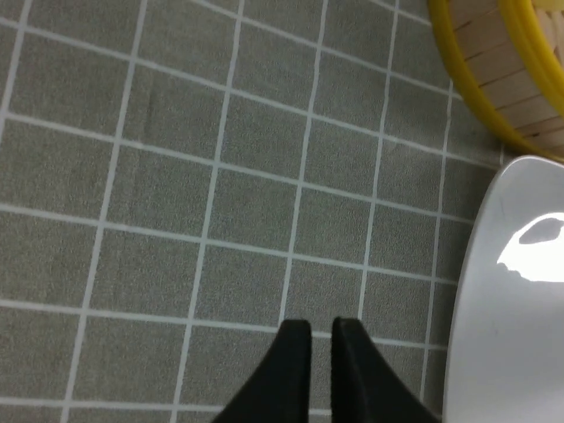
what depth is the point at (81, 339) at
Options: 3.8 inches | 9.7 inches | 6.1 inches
9.7 inches
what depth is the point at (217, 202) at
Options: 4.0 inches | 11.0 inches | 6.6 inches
11.0 inches
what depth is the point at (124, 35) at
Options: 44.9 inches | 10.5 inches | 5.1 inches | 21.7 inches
10.5 inches
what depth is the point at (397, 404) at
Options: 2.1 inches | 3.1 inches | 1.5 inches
3.1 inches
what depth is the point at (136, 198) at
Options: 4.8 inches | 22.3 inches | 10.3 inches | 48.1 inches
10.3 inches
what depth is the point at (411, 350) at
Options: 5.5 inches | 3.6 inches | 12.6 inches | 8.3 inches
12.6 inches
